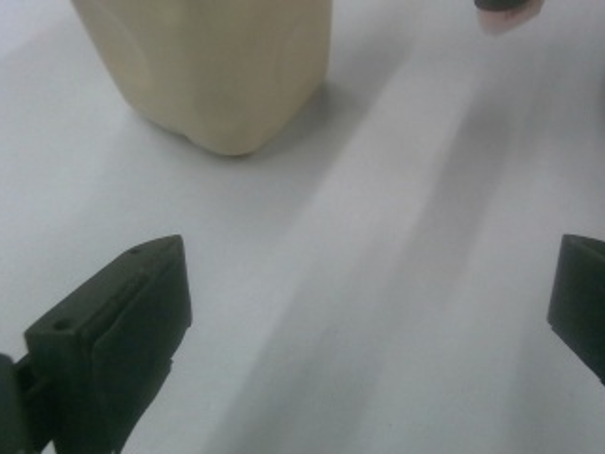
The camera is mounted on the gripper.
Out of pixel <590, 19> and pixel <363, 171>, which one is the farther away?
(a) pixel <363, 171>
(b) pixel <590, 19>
(b)
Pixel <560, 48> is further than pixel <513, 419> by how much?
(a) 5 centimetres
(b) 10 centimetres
(b)
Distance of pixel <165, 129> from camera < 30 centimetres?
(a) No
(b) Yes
(b)
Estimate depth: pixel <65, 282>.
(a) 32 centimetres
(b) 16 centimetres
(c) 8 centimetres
(b)
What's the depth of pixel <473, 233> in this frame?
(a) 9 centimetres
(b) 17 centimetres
(b)
